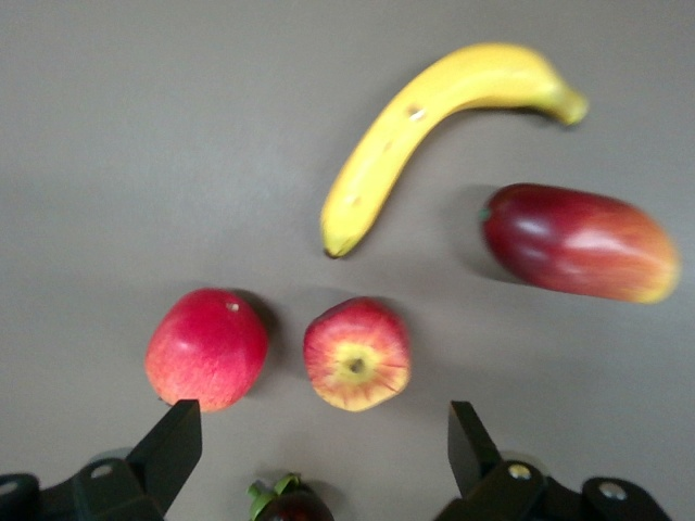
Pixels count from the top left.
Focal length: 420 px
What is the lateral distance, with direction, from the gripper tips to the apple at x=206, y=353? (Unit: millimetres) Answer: left by 75 mm
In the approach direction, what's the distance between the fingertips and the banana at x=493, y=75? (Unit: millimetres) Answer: 111 mm
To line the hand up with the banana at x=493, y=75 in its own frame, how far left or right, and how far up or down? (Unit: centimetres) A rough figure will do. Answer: right by 10 cm and up by 17 cm
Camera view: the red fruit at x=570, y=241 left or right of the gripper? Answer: right
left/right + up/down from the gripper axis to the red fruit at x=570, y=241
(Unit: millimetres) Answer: right by 136 mm and up by 69 mm
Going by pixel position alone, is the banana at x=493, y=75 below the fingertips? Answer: no
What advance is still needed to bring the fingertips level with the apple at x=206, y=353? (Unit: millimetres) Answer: 85 mm
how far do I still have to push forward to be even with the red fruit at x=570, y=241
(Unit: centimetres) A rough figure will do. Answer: 8 cm
